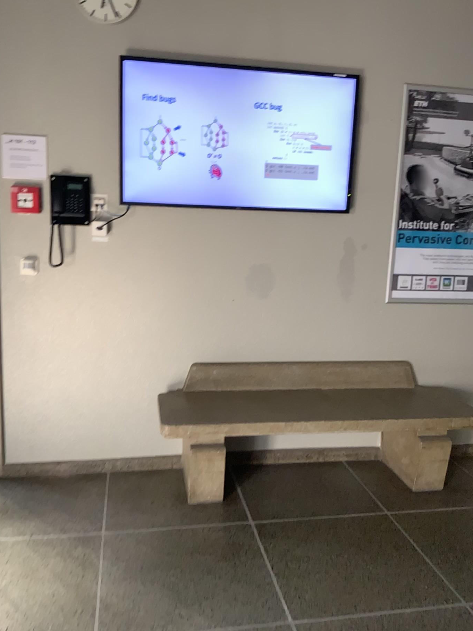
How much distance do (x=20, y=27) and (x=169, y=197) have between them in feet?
3.51

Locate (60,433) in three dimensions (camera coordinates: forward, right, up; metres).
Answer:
(3.10, -0.97, -0.65)

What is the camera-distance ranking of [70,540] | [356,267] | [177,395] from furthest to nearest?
1. [356,267]
2. [177,395]
3. [70,540]

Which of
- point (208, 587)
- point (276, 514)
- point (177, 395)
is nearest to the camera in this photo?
point (208, 587)

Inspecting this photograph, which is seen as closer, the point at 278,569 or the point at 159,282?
the point at 278,569

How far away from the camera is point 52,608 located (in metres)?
2.07

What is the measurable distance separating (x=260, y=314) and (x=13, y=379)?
4.56 feet

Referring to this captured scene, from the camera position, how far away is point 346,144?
121 inches

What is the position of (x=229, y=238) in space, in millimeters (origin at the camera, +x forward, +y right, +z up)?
(3086, -39, 425)

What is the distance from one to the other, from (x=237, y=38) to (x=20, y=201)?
4.60 ft

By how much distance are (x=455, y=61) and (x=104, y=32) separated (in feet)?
6.34

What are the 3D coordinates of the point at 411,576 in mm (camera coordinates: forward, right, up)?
(2312, 716, -1070)

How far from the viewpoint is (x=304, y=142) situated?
9.87 ft

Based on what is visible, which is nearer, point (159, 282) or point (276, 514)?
point (276, 514)

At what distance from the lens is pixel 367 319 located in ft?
10.9

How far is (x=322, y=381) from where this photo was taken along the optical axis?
10.5 ft

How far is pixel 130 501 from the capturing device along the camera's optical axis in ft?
9.35

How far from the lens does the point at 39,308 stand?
296 cm

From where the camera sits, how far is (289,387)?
316cm

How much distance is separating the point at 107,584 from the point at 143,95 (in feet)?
7.37

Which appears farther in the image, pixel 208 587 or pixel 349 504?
pixel 349 504

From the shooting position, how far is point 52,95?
9.14 feet

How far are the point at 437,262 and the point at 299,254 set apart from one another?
85 centimetres
